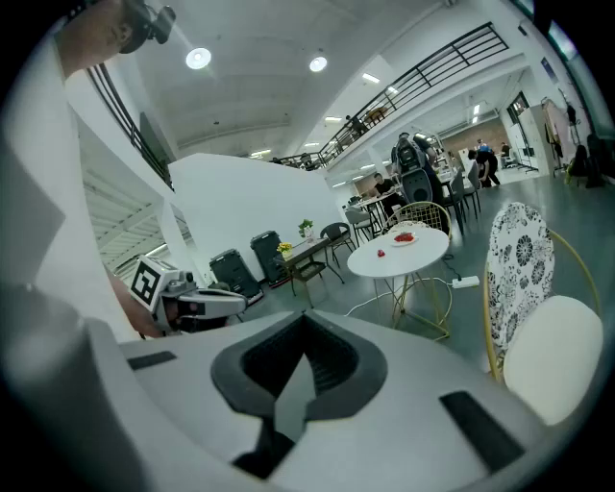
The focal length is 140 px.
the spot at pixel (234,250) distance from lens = 2.58 meters
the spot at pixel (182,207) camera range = 2.59 meters
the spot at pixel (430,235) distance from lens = 0.57 meters
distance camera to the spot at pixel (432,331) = 0.70 meters
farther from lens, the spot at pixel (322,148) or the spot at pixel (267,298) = the spot at pixel (322,148)
